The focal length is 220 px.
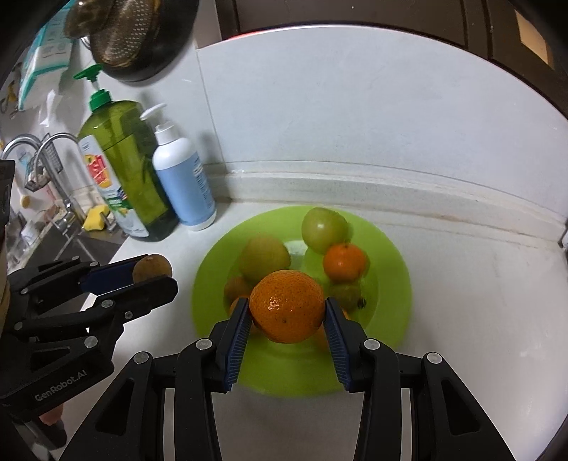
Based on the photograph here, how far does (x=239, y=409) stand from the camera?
0.471ft

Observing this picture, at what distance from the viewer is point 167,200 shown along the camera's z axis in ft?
0.951

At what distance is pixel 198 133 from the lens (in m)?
0.283

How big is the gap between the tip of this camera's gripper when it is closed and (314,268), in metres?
0.108

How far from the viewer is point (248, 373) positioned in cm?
15.3

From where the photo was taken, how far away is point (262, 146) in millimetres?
284

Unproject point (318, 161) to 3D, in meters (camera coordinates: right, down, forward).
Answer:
(0.043, -0.113, 0.283)

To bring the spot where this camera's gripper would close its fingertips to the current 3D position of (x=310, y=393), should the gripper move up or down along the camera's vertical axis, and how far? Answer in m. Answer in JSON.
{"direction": "down", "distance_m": 0.075}

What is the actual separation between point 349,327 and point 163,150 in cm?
26.7

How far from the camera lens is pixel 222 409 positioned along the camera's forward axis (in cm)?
14.3

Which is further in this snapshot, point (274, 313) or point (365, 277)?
point (365, 277)

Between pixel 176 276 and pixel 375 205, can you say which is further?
pixel 375 205

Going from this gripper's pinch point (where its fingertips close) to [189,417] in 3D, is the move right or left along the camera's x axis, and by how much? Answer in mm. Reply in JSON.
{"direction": "left", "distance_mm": 28}

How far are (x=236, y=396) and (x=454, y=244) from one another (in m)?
0.312

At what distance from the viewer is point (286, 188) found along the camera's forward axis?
1.017 ft

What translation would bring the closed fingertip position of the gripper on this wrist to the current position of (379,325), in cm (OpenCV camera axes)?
(8.0, 3.5, 4.1)

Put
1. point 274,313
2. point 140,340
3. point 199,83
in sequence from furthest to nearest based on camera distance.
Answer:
point 199,83 → point 140,340 → point 274,313

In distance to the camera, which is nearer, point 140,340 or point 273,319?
point 273,319

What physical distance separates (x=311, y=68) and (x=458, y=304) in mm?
311

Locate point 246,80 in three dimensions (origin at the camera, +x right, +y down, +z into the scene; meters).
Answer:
(-0.050, -0.202, 0.213)

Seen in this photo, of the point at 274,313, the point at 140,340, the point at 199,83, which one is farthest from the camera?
the point at 199,83

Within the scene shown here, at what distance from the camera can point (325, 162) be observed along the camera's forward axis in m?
0.281

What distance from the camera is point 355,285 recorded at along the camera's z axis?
193mm

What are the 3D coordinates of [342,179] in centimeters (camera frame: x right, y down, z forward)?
(7.4, -8.6, 27.9)

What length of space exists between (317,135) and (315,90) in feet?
0.200

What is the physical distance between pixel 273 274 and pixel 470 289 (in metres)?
0.236

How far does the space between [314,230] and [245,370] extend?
0.148 m
